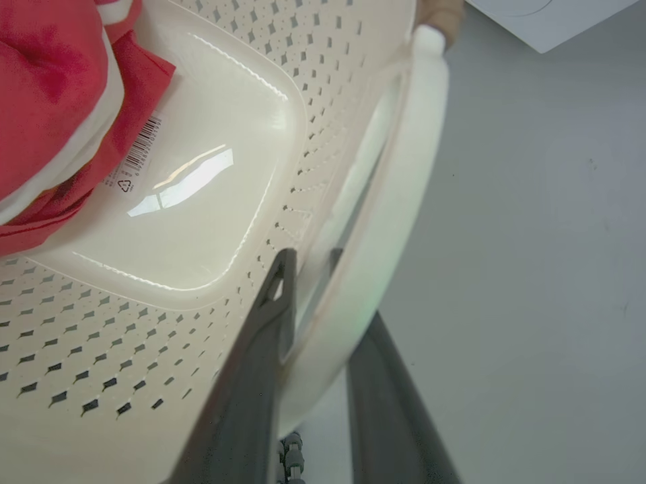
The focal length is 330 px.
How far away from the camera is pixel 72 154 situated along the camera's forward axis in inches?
7.17

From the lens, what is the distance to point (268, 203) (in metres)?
0.264

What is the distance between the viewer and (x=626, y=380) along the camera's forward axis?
17.07 inches

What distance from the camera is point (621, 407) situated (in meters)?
0.435

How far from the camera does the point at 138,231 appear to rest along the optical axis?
24.0 centimetres

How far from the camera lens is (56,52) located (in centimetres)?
16.5

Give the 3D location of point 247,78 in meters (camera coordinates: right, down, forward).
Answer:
(-0.058, -0.126, 0.250)

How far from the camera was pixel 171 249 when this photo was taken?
0.817 ft

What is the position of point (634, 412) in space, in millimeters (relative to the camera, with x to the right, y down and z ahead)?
(411, 226, 439)

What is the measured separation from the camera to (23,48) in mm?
162

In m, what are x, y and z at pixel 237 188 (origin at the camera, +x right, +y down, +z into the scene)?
(-0.068, -0.042, 0.259)

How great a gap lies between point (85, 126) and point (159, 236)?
0.299 feet

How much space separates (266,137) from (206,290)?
0.421ft

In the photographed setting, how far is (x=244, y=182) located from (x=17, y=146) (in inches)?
5.50

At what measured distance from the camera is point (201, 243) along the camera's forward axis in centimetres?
25.6

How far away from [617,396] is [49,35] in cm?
66.7

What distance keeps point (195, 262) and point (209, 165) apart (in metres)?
0.076
